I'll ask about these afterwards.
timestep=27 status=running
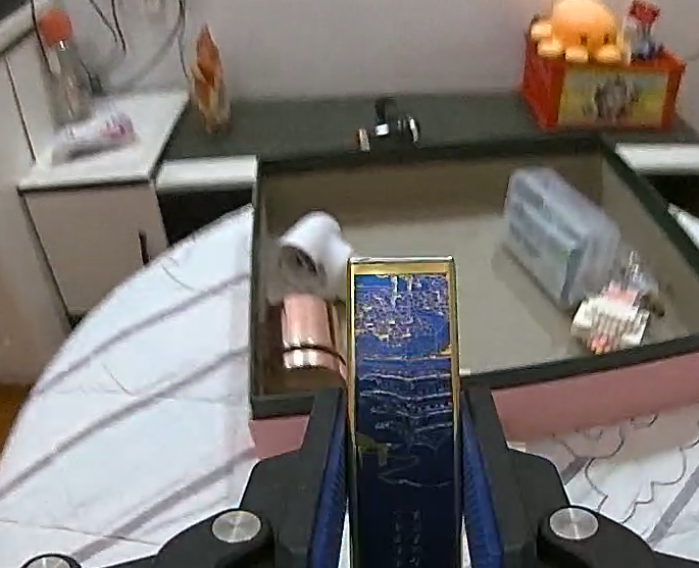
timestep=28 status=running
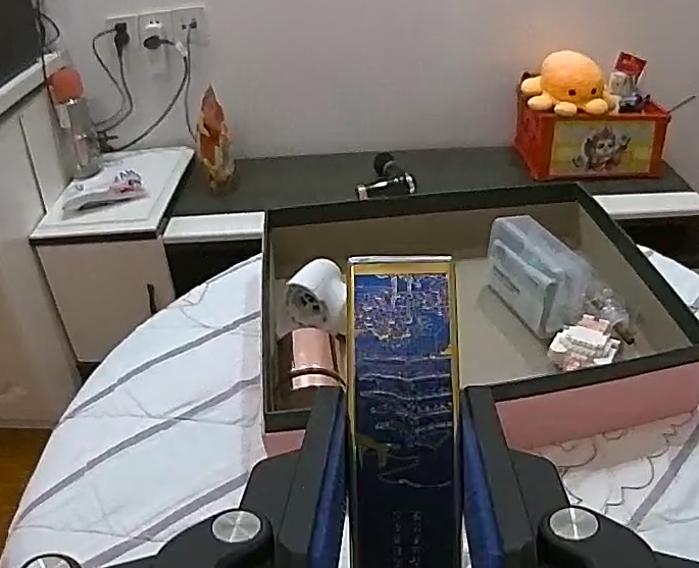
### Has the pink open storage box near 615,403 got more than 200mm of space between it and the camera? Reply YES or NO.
YES

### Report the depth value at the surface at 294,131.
It's roughly 1492mm from the lens.

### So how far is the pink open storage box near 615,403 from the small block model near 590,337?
~59mm

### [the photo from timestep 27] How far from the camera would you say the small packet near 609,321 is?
Depth: 350mm.

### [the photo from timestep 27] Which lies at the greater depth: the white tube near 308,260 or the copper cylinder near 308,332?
The white tube is deeper.

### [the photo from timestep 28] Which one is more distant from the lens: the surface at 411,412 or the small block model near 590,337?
The small block model near 590,337 is farther.

